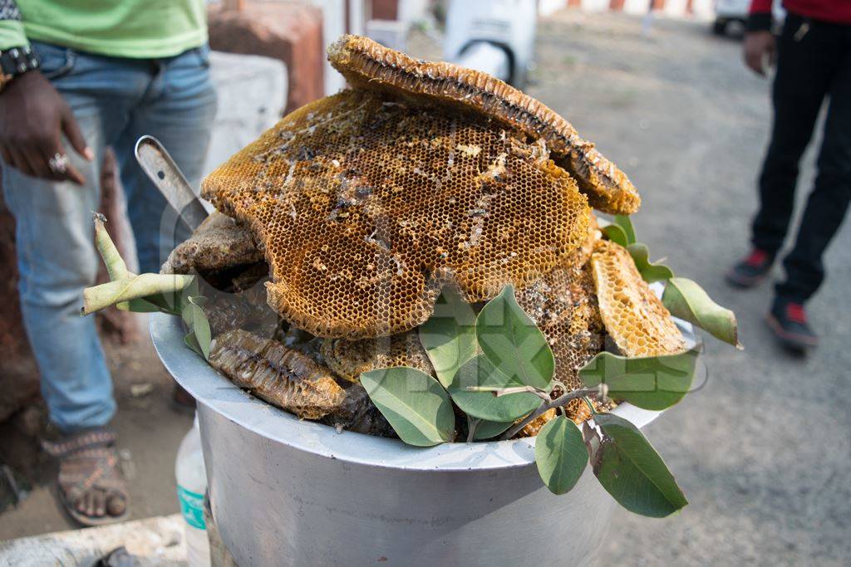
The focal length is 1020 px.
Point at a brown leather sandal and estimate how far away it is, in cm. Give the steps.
Location: (91, 476)
Opposite edges: (76, 433), (105, 523)
Apparent span = √((105 - 76)² + (523 - 433)²) = 95 px
True span ≈ 14.4 cm
Depth = focal length × true span / apparent span = 1020 × 14.4 / 95 = 154.6 cm
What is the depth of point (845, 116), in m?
1.93
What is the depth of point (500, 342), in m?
0.85
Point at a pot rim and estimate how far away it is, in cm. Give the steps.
Location: (327, 436)
Opposite edges: (166, 368), (646, 423)
Apparent span = √((646 - 166)² + (423 - 368)²) = 483 px
True span ≈ 40.7 cm
Depth = focal length × true span / apparent span = 1020 × 40.7 / 483 = 86.0 cm
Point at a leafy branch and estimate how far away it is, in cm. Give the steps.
Location: (522, 394)
Opposite edges: (363, 374), (672, 476)
Apparent span = √((672 - 363)² + (476 - 374)²) = 325 px
True span ≈ 27.2 cm
Depth = focal length × true span / apparent span = 1020 × 27.2 / 325 = 85.4 cm
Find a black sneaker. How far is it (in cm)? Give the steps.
Location: (791, 325)
Opposite edges: (774, 299), (808, 348)
Apparent span = √((808 - 774)² + (348 - 299)²) = 60 px
True span ≈ 12.4 cm
Depth = focal length × true span / apparent span = 1020 × 12.4 / 60 = 210.8 cm
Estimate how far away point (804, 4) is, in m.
1.96
